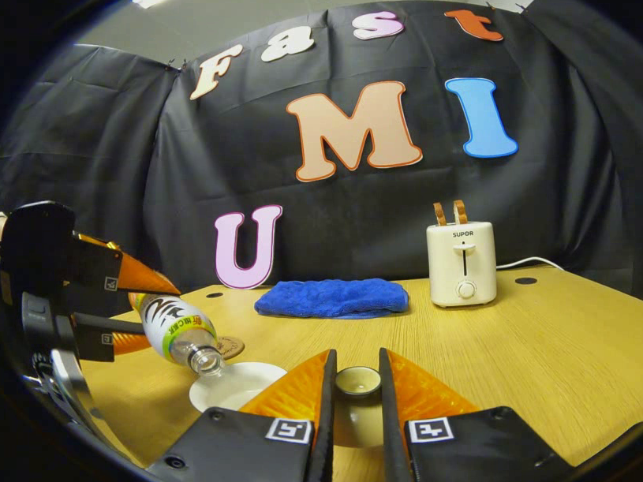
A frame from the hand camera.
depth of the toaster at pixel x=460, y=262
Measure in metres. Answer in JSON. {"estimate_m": 0.397}
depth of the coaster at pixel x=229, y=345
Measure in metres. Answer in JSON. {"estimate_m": 0.371}
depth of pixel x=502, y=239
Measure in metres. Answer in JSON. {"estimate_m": 0.573}
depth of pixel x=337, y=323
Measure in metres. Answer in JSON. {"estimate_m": 0.454}
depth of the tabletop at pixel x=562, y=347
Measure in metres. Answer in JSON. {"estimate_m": 0.170}
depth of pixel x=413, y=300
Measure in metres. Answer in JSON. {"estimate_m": 0.512}
